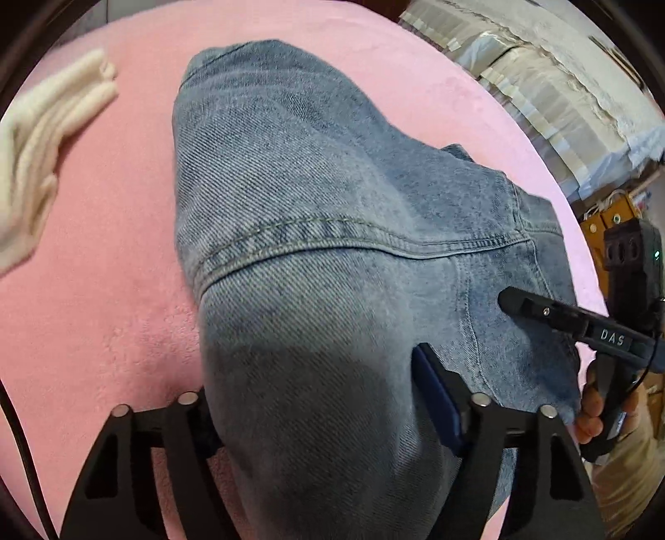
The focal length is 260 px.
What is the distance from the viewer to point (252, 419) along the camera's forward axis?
0.233ft

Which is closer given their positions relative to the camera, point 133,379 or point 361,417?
point 361,417

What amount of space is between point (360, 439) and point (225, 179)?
0.343ft

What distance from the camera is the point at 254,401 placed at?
0.072 meters

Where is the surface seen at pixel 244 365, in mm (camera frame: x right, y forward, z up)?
(-27, 74, -26)

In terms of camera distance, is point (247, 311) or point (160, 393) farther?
point (160, 393)

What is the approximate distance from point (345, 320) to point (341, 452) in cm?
4.4

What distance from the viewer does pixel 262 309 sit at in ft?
0.245

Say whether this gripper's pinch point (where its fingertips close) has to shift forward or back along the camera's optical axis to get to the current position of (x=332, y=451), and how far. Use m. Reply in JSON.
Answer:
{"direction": "back", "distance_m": 0.061}

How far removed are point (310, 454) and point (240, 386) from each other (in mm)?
31

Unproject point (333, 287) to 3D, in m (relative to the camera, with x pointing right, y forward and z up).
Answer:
(0.001, 0.080, -0.002)

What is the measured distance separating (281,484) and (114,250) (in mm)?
168

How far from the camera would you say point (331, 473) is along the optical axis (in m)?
0.067

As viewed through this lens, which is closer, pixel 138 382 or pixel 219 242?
pixel 219 242

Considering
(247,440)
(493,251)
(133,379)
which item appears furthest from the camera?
(493,251)

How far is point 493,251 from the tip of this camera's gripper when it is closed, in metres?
0.155

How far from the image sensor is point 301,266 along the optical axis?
7.8 cm

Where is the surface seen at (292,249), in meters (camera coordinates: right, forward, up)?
(-0.012, 0.078, 0.010)

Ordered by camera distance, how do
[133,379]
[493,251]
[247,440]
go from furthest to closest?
[493,251]
[133,379]
[247,440]

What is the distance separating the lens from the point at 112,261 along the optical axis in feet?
0.405

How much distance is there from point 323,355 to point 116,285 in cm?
14.3

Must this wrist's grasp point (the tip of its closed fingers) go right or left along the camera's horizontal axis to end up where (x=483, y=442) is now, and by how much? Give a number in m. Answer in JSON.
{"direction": "right", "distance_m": 0.044}

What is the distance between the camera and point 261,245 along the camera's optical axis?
77 mm

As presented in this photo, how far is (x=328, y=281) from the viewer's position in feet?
0.263

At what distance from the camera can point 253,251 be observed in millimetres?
76

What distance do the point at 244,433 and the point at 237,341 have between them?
0.032 meters

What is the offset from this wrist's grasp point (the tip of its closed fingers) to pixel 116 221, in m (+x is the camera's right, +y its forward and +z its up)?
(-0.152, 0.000, 0.078)
